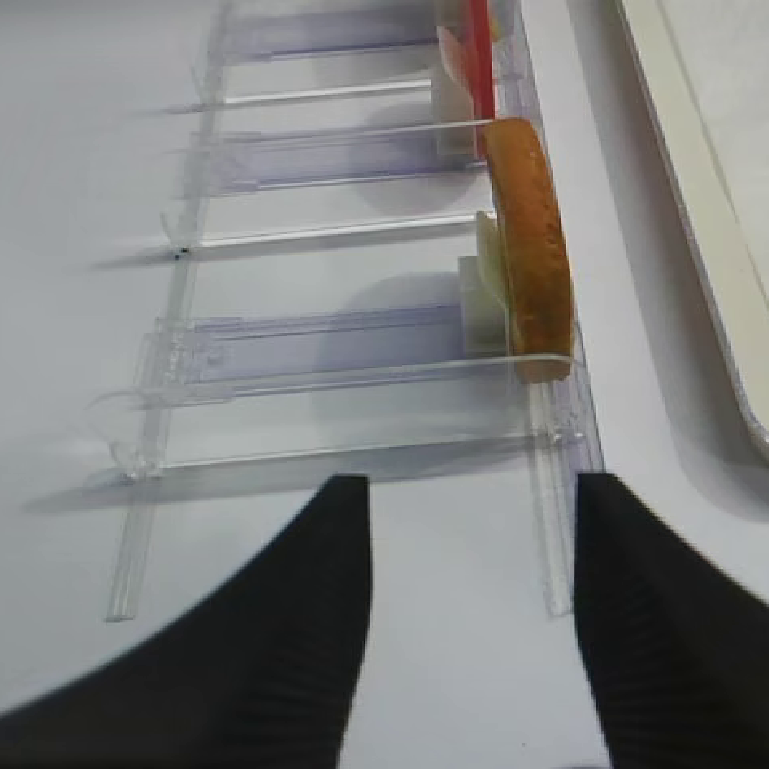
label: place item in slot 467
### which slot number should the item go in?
slot 467

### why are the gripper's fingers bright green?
they aren't green, they're black

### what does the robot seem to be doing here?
picking or stocking food items in a clear rack

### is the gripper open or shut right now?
it's open

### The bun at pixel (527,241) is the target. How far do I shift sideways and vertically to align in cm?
Right: 2.2 cm, up: 0.5 cm.

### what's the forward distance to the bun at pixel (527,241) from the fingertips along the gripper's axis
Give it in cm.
16.7 cm.

